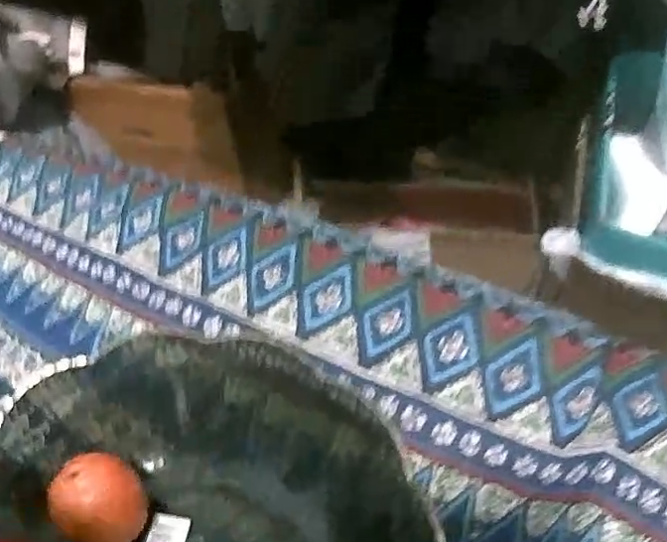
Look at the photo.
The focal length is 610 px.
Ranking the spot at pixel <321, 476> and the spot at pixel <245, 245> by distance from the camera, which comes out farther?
the spot at pixel <245, 245>

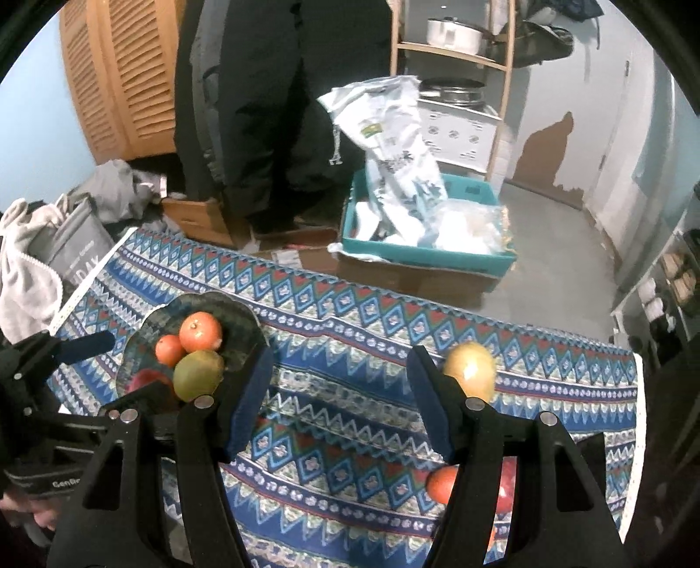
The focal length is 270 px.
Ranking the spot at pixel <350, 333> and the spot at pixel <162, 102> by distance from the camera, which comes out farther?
the spot at pixel <162, 102>

